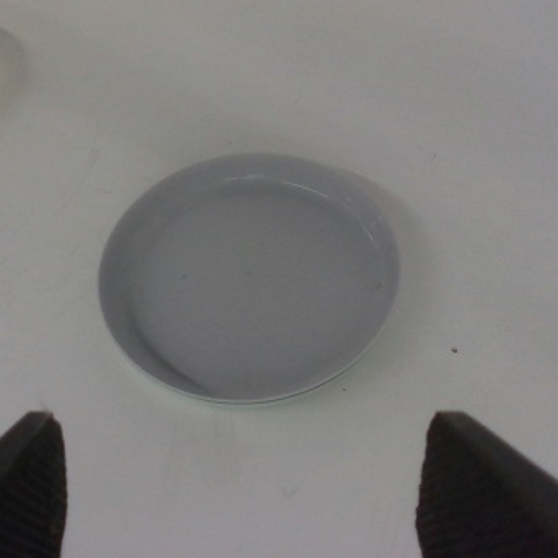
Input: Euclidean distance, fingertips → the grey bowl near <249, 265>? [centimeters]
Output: Around 34.0 centimeters, I'd say.
